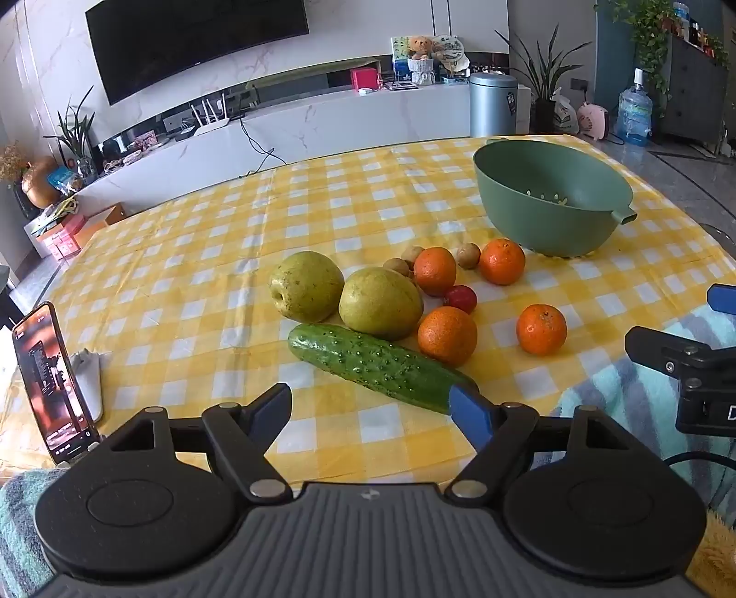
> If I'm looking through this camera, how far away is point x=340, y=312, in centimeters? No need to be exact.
around 27 cm
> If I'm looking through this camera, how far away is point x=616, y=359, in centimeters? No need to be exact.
around 25 cm
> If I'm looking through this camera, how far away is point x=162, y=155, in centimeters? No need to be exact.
around 150 cm
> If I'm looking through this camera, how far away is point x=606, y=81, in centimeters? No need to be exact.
around 168 cm
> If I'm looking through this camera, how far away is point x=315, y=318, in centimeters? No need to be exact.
around 30 cm
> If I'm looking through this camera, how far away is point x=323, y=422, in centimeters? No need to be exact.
around 25 cm
